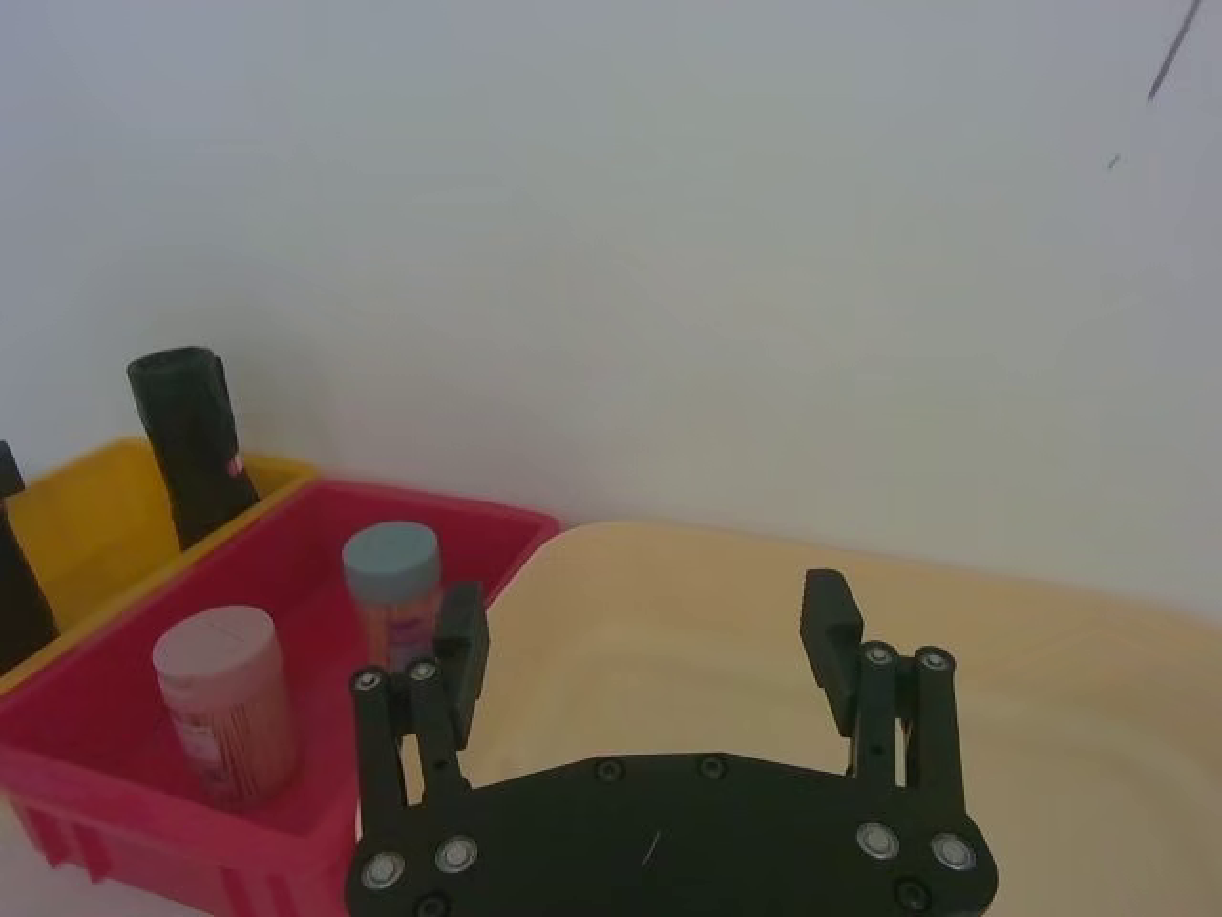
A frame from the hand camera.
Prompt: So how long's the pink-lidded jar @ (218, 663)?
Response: 91 millimeters

